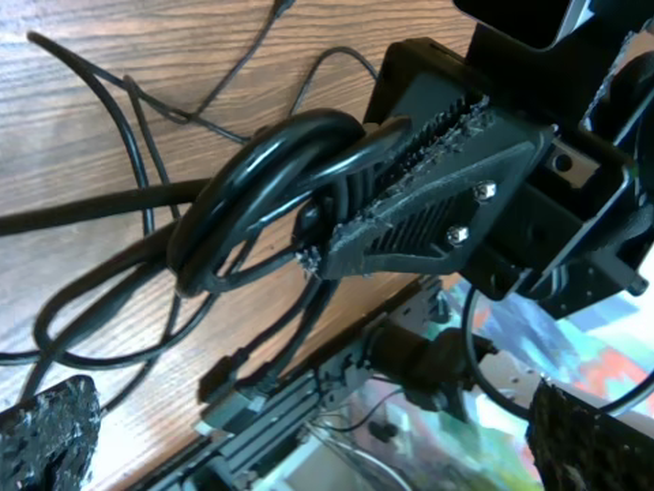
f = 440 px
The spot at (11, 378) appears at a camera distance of 31.0 cm.
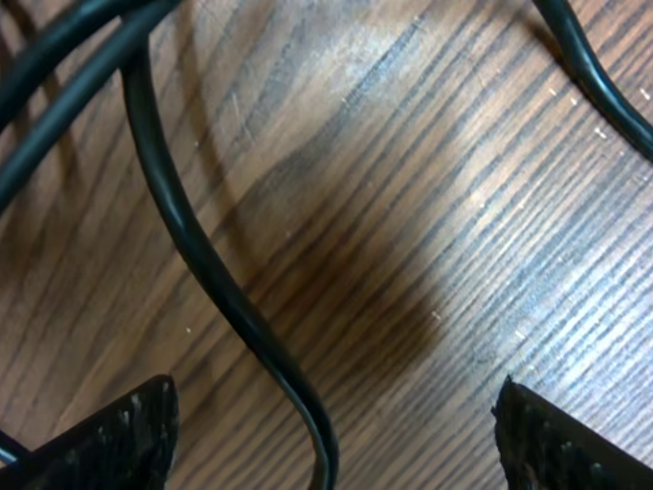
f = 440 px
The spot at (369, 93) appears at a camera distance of 10.3 cm.
